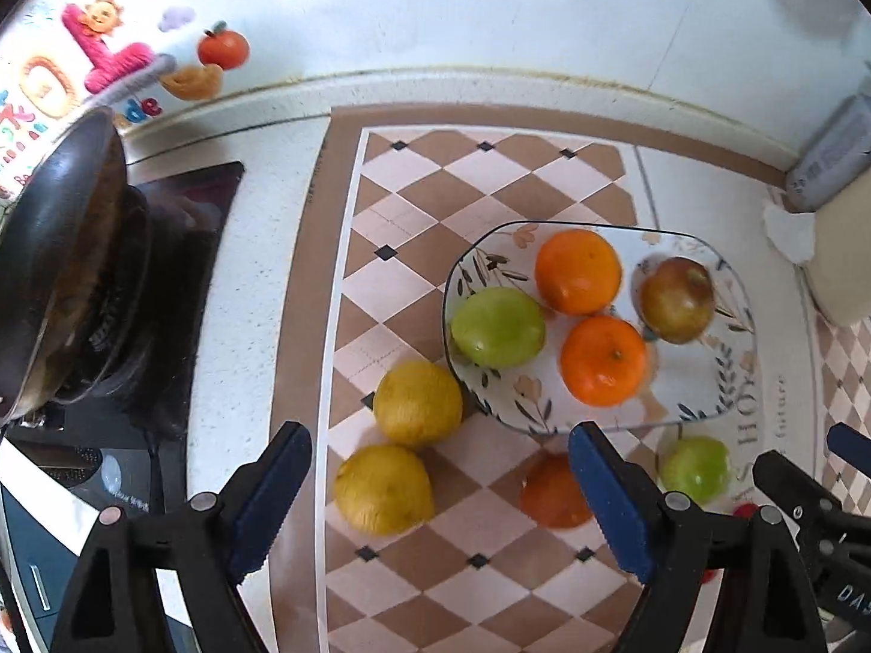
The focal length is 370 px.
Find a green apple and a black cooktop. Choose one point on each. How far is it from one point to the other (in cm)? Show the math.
Green apple: pixel (500, 325), depth ≈ 22.1 cm
Black cooktop: pixel (140, 455), depth ≈ 25.3 cm
Offset in the image plane ≈ 35.1 cm
Depth offset = 25.3 - 22.1 = 3.2 cm
Distance = sqrt(offset in the image plane^2 + depth offset^2) = sqrt(35.1^2 + 3.2^2) = 35.2 cm
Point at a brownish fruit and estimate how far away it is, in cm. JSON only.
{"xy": [676, 298], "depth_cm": 21.7}
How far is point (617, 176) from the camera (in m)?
0.317
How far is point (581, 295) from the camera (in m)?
0.233
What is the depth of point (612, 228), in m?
0.269
